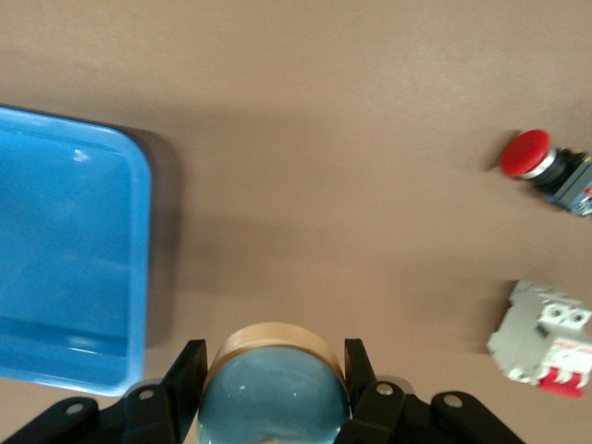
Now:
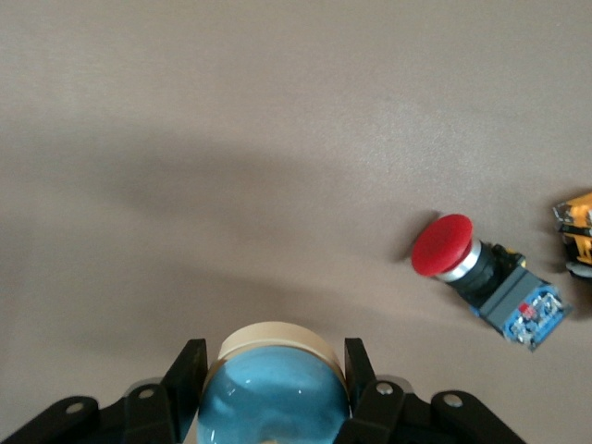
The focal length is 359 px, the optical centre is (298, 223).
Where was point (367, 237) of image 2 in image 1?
[466, 155]
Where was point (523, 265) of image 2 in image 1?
[586, 160]
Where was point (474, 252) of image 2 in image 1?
[550, 156]
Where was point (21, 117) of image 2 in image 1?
[218, 101]
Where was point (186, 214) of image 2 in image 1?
[336, 154]
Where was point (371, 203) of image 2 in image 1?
[468, 130]
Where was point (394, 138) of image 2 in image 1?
[484, 79]
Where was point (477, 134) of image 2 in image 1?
[549, 67]
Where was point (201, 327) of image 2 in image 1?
[350, 232]
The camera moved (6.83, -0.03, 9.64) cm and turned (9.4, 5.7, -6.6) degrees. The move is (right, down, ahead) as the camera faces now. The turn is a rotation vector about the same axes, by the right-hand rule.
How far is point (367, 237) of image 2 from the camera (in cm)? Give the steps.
In image 1: (466, 155)
Lens distortion: small
With the camera's turn undone = (466, 155) rotated by (-9.4, -5.7, 6.6) degrees = (425, 233)
Disparity in x = 425 − 367 = 58 px
Pixels from centre = 425 − 298 = 127 px
Depth = (focal length × move right − pixels from centre × move ahead) ÷ disparity = (359 × 6.83 − 127 × 9.64) ÷ 58 = (2451.97 − 1224.28) ÷ 58 = 1227.69 ÷ 58 = 21.2 cm
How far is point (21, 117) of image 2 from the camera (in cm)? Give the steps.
In image 1: (218, 101)
Lens distortion: small
With the camera's turn undone = (218, 101) rotated by (-9.4, -5.7, 6.6) degrees = (195, 151)
Disparity in x = 195 − 21 = 174 px
Pixels from centre = 195 − 298 = -103 px
Depth = (focal length × move right − pixels from centre × move ahead) ÷ disparity = (359 × 6.83 − (-103) × 9.64) ÷ 174 = (2451.97 − (-992.92)) ÷ 174 = 3444.89 ÷ 174 = 19.8 cm
